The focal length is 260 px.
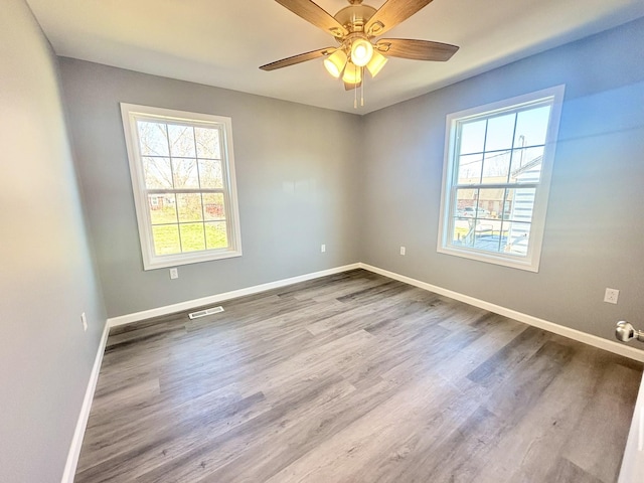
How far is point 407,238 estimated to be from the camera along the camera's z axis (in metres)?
3.72

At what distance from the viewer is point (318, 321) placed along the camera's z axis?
107 inches

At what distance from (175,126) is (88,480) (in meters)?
2.87

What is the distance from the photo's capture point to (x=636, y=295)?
2.01 meters

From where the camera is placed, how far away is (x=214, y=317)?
2830 millimetres

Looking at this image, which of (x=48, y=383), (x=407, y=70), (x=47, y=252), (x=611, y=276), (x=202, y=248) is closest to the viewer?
(x=48, y=383)

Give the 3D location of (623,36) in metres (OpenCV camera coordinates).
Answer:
(2.19, -1.49, 1.91)

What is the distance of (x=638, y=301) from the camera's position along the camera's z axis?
2.01m

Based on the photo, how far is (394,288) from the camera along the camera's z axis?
11.8 feet

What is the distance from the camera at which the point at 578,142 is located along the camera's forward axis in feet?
7.11

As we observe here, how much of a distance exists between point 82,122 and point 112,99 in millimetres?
335

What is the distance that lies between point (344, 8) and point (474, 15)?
95cm

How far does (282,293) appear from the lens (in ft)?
11.4

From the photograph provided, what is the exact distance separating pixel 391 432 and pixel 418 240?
2528mm

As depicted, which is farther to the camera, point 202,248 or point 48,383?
point 202,248

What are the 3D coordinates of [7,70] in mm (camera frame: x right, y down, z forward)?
(-1470, -797, 1228)

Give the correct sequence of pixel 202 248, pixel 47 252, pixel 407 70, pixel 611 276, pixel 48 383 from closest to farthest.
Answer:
pixel 48 383 → pixel 47 252 → pixel 611 276 → pixel 407 70 → pixel 202 248

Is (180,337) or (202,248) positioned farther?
(202,248)

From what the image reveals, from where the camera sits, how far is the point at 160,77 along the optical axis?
2.61 metres

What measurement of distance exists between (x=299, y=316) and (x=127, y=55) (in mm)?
2827

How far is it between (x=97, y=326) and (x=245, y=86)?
2732 mm

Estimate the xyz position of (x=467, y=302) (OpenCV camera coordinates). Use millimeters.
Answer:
(1712, 717, 3092)

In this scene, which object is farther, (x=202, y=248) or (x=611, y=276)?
(x=202, y=248)
